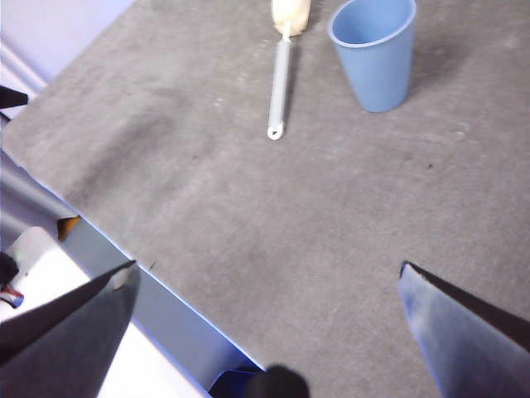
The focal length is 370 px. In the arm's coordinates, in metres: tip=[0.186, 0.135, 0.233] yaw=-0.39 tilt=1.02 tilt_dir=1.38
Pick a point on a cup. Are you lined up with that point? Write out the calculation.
Cup: pixel (370, 32)
Spot straight below the gripper: (353, 382)
Error right in the picture ≈ 0.070 m
Error up in the picture ≈ 0.334 m
Picture right, in the arm's axes = (cos(yaw), sin(yaw)) = (cos(-0.39), sin(-0.39)) = (0.925, -0.380)
Picture up, in the arm's axes = (-sin(yaw), cos(yaw)) = (0.380, 0.925)
Move = error right * picture right + error up * picture up = 0.070 * (0.925, -0.380) + 0.334 * (0.380, 0.925) = (0.192, 0.282) m
New position = tip + move = (0.186, 0.135) + (0.192, 0.282) = (0.378, 0.417) m
Length of the move = sqrt(0.192^2 + 0.282^2) = 0.341 m
Lined up (within 0.02 m)? 0.341 >= 0.02, so no
